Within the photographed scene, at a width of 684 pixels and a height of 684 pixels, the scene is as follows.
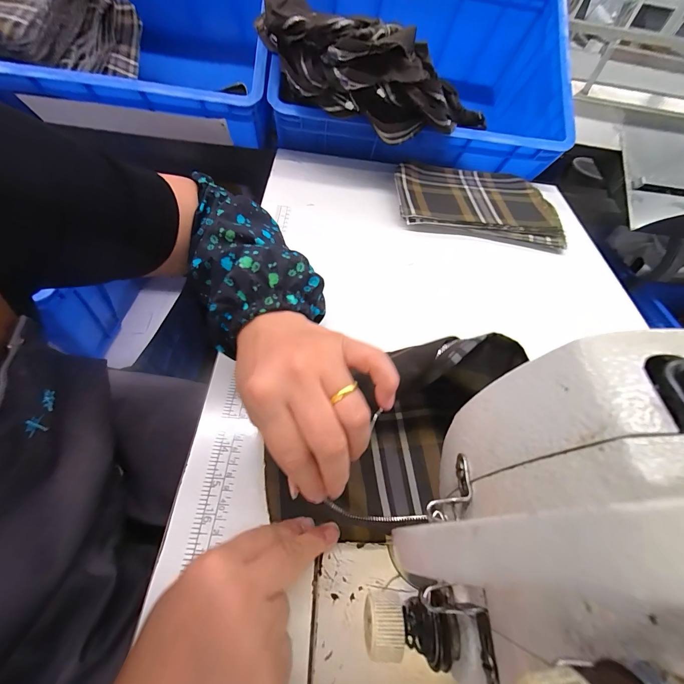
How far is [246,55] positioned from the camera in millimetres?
666

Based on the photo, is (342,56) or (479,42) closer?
(342,56)

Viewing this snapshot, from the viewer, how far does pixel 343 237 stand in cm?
50.3

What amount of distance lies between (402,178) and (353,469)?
453 millimetres

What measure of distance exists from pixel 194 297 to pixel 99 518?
0.649m

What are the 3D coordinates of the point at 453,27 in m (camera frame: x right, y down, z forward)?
(0.232, -0.653, 0.638)

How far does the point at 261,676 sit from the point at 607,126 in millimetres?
1185

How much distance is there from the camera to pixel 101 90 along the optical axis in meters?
0.460

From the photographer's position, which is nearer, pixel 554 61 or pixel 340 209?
pixel 340 209

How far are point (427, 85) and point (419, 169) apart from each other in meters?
0.112

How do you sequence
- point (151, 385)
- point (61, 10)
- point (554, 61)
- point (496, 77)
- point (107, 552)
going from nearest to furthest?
point (107, 552), point (151, 385), point (61, 10), point (554, 61), point (496, 77)

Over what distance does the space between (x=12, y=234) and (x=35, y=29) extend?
454mm

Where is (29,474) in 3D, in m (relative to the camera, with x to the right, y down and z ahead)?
(-0.240, 0.102, 0.236)

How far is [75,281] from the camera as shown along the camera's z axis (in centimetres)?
28.7

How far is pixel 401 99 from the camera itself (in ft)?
1.418

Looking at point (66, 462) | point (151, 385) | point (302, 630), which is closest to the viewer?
point (302, 630)

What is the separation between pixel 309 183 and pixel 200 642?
0.543 m

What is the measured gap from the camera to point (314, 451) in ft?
0.566

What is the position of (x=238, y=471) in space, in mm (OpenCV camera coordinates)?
(-86, 108, 256)

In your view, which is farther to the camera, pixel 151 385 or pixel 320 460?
pixel 151 385

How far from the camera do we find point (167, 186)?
0.964ft

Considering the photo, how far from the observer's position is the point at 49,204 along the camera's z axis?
0.815ft

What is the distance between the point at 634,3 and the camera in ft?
5.327
